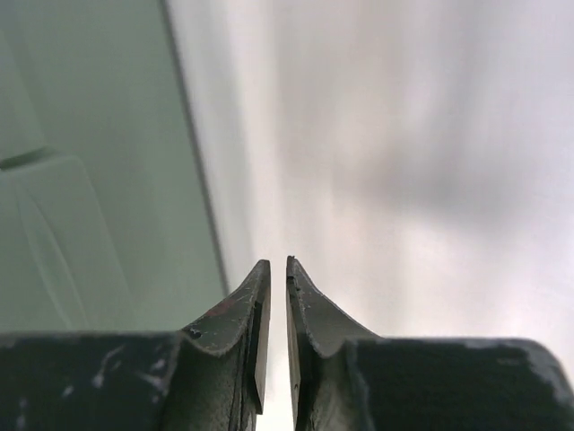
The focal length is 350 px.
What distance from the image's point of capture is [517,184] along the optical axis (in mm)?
138

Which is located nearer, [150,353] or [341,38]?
[150,353]

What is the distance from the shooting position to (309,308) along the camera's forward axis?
0.304ft

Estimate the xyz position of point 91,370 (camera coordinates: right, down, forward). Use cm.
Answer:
(-1.8, 1.4, 3.2)

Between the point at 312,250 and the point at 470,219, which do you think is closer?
the point at 470,219

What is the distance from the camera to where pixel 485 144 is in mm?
138

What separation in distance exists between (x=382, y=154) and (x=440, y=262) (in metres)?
0.06

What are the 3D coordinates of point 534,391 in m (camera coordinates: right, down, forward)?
(0.022, 0.016, 0.031)

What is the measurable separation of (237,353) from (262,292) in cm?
5.5

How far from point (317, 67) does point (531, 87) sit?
0.09 meters

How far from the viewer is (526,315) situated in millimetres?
155

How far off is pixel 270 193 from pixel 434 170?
0.09 metres

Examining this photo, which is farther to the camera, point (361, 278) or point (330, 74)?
point (361, 278)

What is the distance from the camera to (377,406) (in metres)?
0.03

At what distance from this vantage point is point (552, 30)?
115 millimetres

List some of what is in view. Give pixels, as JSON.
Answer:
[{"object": "box wall", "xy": [91, 162]}]

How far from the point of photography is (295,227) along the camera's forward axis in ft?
0.67

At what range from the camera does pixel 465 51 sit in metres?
0.13
